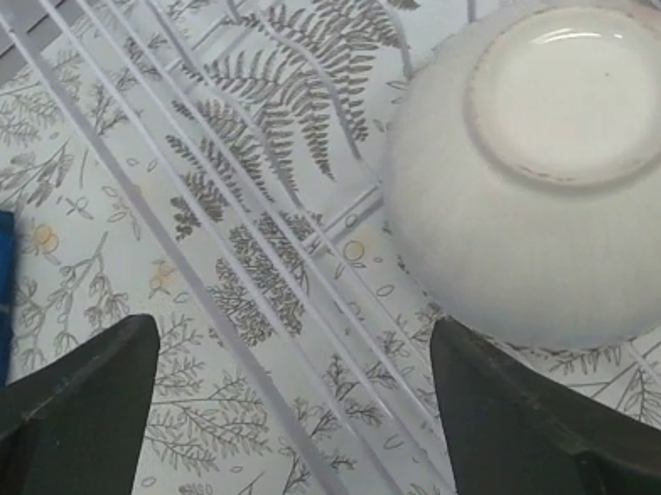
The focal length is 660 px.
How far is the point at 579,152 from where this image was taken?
17.4cm

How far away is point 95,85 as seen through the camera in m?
0.35

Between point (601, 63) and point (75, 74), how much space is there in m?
0.28

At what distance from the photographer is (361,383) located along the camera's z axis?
0.28 metres

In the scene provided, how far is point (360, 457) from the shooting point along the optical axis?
28.3cm

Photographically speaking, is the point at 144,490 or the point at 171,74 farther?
the point at 171,74

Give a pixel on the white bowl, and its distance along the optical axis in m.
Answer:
(574,174), 0.174 m

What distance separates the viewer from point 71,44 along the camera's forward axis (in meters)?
0.36

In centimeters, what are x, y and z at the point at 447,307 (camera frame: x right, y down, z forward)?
(3.7, 1.9, 21.3)

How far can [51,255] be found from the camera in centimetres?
34.4

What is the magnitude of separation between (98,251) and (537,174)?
0.24 meters

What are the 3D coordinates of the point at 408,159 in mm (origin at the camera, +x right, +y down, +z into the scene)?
(23, -26, 196)

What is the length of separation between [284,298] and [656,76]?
0.585ft

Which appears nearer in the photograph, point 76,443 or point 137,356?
point 76,443

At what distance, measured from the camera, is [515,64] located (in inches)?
7.17

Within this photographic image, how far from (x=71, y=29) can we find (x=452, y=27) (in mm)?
207

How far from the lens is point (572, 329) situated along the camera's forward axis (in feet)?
0.65

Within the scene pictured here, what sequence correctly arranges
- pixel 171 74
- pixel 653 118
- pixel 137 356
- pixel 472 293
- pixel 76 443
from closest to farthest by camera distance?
pixel 76 443 < pixel 137 356 < pixel 653 118 < pixel 472 293 < pixel 171 74
